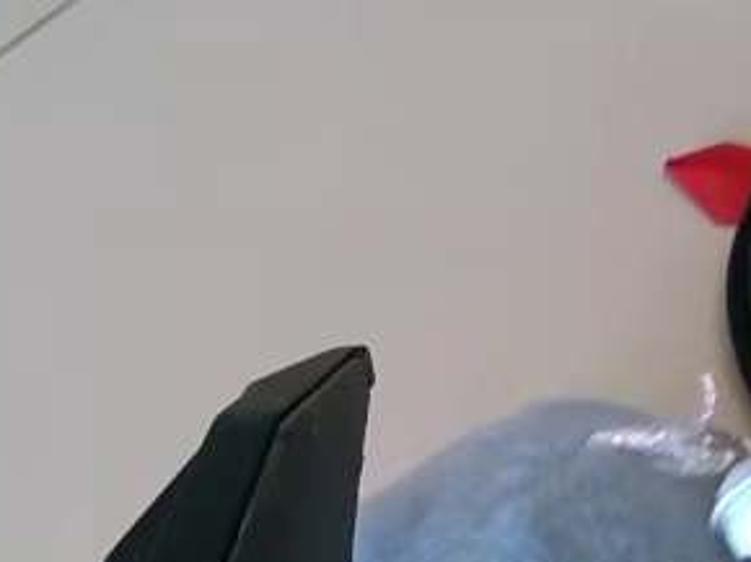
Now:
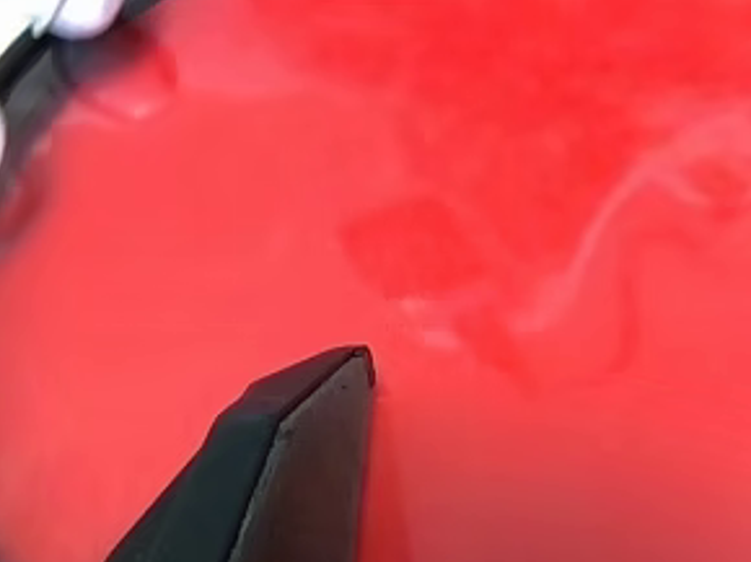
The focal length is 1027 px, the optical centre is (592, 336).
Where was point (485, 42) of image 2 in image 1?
out of view
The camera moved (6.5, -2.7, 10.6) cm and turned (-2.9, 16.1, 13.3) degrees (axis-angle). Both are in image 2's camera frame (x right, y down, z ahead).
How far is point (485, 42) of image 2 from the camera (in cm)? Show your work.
Match in image 1: out of view, so can't triangulate
Depth by eye ≈ 16.7 cm
